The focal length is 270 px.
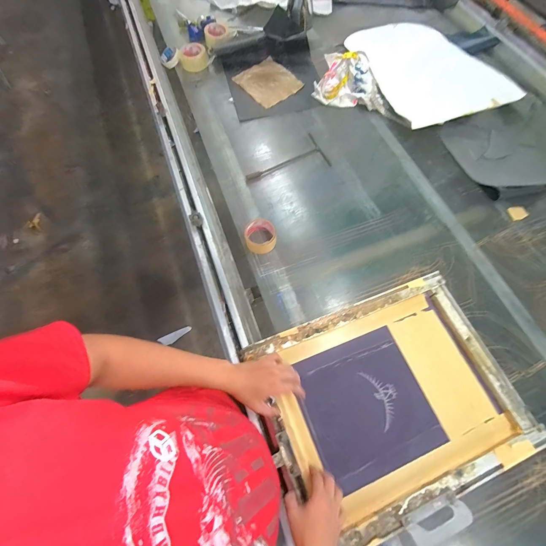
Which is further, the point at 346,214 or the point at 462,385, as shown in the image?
the point at 346,214

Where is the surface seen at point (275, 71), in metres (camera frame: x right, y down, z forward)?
(0.010, -0.767, 1.041)

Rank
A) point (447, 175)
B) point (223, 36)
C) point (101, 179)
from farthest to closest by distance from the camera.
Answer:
point (101, 179) → point (223, 36) → point (447, 175)

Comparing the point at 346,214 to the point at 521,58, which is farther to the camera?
the point at 521,58

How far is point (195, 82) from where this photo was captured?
3.478 ft

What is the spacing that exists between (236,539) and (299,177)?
0.84m

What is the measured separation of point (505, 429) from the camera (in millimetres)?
585

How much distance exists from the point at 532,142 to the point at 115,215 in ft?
6.50

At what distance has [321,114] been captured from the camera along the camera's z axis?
985 millimetres

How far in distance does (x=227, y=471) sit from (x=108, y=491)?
0.495ft

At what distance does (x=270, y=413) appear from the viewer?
1.723 feet

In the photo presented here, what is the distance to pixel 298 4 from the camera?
0.98 m

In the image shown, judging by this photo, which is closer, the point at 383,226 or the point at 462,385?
the point at 462,385

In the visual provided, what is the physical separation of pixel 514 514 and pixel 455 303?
430 mm

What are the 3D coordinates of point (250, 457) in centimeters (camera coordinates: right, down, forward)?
(-3.1, 25.3, 37.6)

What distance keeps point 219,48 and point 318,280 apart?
39.22 inches

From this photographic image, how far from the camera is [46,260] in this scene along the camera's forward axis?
1.56 metres

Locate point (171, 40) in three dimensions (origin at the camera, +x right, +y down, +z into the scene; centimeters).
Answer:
(-43.4, -99.8, 117.7)

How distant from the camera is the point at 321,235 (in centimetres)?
80.8

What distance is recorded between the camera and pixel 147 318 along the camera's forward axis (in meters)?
1.42

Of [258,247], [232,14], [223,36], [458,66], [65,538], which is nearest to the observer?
[65,538]

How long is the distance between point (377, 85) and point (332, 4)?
582mm

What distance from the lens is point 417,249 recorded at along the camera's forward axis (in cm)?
78.7
